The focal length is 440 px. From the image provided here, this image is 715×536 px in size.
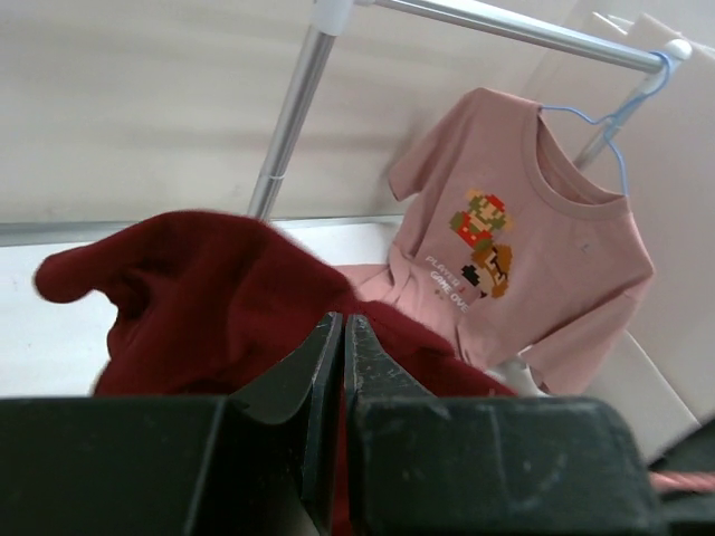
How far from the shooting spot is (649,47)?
672 millimetres

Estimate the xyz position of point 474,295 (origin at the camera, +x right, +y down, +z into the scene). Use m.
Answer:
(0.206, 0.038, 0.794)

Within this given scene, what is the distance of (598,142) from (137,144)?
2.104ft

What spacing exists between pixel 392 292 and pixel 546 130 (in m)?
0.348

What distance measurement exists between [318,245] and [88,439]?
0.786 metres

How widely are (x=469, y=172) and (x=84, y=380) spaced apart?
635 millimetres

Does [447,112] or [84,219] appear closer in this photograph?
[84,219]

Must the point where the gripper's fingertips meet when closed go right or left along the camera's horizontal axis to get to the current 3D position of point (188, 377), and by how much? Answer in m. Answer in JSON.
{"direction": "left", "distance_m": 0.069}

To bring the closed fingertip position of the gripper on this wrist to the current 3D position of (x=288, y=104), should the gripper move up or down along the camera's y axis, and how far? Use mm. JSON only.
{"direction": "up", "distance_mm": 149}

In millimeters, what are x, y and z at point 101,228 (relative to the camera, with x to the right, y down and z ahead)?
(-394, -70, 659)

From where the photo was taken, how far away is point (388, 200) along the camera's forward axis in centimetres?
95.3

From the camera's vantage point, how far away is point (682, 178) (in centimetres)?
67.1

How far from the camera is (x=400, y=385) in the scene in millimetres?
84

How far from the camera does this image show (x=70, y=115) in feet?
1.745

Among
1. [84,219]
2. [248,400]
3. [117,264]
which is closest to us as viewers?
[248,400]

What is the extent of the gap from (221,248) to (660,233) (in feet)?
2.478

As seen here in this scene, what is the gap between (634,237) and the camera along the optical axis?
1.907 ft

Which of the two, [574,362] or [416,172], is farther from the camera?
[416,172]

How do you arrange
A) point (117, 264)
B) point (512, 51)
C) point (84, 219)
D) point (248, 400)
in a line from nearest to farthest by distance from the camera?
point (248, 400) → point (117, 264) → point (84, 219) → point (512, 51)

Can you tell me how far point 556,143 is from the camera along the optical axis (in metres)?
0.627

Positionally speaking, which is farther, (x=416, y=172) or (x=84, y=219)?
(x=416, y=172)

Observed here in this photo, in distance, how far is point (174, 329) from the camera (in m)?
0.184

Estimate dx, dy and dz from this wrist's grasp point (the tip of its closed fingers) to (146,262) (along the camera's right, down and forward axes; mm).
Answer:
(-86, -21, 38)

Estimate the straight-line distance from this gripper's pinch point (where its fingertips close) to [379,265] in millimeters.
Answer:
680

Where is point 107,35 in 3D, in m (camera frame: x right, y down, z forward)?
(-0.282, -0.266, 0.482)

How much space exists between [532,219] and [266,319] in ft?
1.937

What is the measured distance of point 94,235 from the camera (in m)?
0.648
